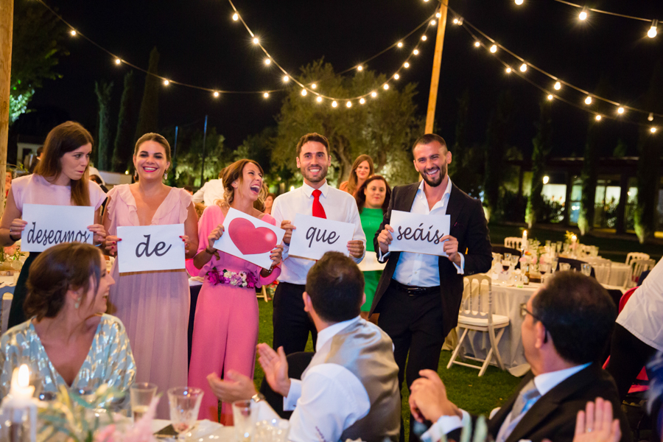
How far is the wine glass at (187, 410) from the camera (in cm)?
154.0
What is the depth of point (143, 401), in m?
1.442
